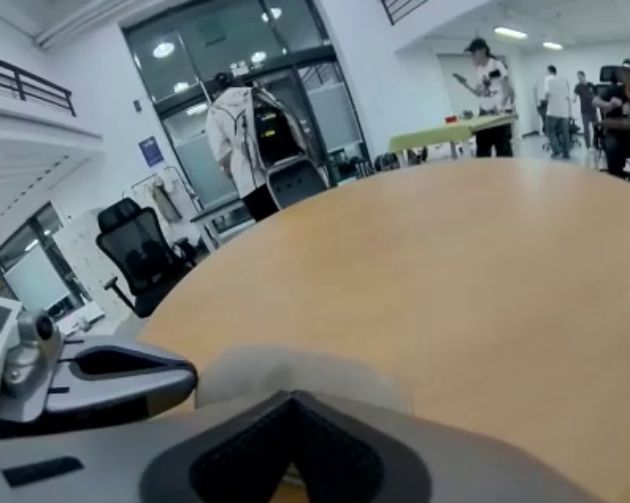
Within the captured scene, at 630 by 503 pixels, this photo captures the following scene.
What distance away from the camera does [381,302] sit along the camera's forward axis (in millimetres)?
257

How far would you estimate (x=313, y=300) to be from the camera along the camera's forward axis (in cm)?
30.1

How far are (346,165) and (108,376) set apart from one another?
16.567 feet

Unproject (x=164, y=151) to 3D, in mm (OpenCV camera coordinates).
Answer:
(-2468, -1734, 3450)

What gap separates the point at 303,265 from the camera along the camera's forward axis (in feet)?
1.31

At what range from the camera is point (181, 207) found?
3602mm

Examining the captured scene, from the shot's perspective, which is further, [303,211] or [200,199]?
[200,199]

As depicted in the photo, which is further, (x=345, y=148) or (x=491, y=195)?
(x=345, y=148)

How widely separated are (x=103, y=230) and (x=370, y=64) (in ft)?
16.38

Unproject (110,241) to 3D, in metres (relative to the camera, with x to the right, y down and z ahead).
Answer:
(-1.545, -0.108, 1.458)

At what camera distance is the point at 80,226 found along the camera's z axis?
288.4 cm

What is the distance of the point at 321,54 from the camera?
3.95 metres

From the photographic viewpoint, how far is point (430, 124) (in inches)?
181.40

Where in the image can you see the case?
(297, 368)

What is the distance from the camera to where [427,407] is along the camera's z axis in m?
0.14

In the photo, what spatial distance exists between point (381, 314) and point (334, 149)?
483.5cm

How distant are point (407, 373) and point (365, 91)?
510.5cm
